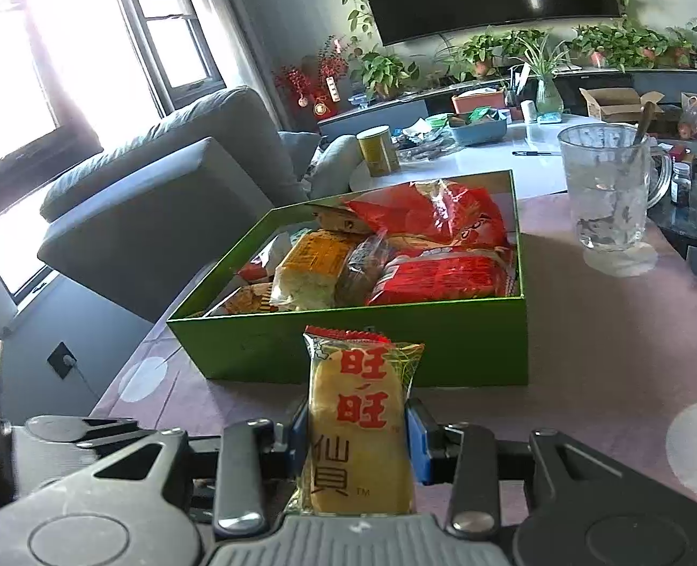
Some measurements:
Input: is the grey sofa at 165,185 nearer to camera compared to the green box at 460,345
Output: no
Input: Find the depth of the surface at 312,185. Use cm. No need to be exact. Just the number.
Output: 91
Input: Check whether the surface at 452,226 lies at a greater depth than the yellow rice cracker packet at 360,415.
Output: yes
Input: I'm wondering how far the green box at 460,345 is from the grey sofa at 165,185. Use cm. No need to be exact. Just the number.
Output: 53
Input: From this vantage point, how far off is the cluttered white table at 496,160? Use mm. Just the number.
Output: 853
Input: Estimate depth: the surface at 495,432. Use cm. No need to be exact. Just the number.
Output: 21
